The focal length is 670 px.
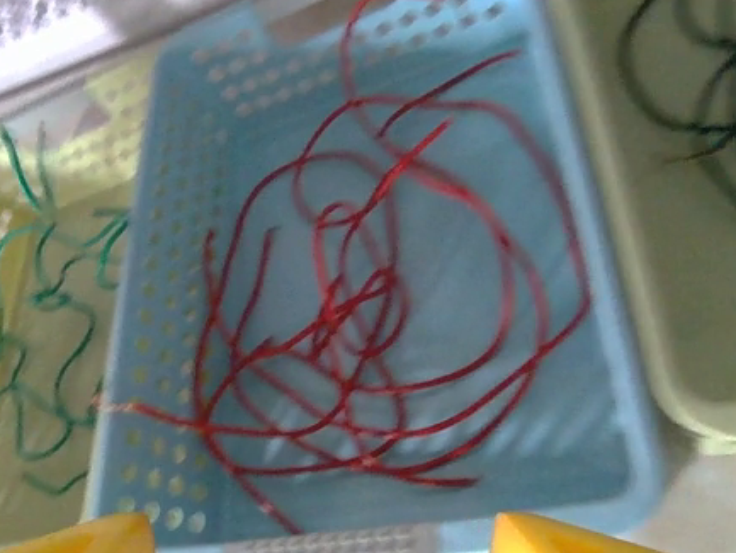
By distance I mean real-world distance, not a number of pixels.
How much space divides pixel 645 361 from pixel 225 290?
0.811 ft

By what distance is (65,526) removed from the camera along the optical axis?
36.6 centimetres

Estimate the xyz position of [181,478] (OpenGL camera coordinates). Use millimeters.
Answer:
(-88, -95, -306)

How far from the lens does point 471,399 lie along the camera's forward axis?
0.995ft

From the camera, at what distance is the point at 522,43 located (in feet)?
1.237

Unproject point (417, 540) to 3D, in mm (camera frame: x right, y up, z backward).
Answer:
(15, -81, -204)

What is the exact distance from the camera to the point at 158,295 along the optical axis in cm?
32.6

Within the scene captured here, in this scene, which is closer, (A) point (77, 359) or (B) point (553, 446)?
(B) point (553, 446)

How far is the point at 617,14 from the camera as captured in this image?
0.363 m

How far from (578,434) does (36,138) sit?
15.52 inches

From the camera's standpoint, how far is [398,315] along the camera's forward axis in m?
0.337

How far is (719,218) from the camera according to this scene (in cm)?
29.4

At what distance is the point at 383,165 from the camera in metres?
0.384

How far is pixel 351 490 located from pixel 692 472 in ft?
0.463

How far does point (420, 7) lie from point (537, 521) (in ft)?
1.097

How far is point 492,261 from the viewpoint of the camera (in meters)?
0.330

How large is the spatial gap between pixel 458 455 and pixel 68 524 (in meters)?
0.231

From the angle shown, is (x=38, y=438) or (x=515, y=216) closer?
(x=515, y=216)

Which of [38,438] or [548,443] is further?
[38,438]

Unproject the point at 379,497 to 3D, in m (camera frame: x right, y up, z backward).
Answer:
(0.005, -0.099, -0.299)

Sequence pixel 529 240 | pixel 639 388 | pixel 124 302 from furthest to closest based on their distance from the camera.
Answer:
pixel 529 240
pixel 124 302
pixel 639 388

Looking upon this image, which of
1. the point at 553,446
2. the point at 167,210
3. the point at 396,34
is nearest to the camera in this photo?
the point at 553,446

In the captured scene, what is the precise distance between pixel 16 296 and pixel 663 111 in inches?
17.25
